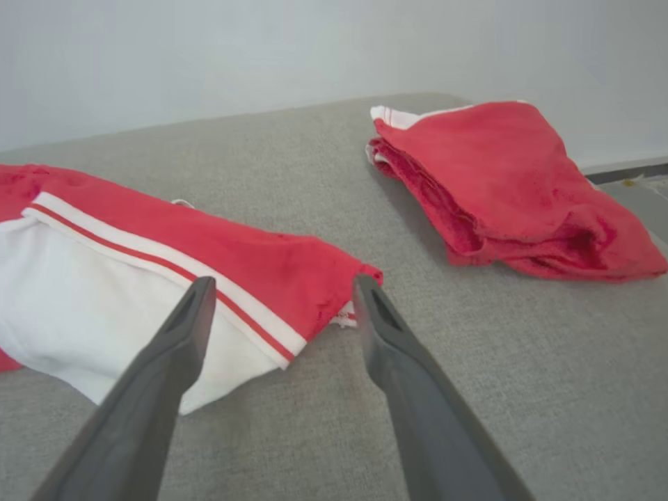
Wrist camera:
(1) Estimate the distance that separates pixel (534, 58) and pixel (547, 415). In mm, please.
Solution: ~651 millimeters.
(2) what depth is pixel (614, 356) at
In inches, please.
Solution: ~7.6 inches.
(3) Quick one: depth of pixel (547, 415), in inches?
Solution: ~6.6 inches.
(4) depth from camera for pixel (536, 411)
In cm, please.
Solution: ~16.8 centimeters.
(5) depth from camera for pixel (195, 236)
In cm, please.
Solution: ~16.6 centimeters.
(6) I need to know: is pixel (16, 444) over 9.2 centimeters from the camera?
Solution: Yes.
